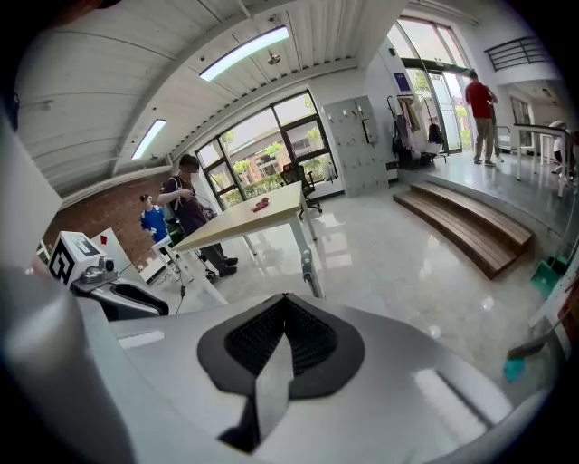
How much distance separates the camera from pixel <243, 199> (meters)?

3.716 m from the camera.

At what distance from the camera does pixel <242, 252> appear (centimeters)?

Roughly 213.6 cm.

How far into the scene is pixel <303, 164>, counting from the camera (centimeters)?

Close to 309.4 cm.

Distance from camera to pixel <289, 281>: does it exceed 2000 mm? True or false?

False

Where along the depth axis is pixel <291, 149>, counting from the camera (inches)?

Roughly 115.5 in from the viewpoint.

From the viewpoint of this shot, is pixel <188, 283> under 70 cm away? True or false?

False

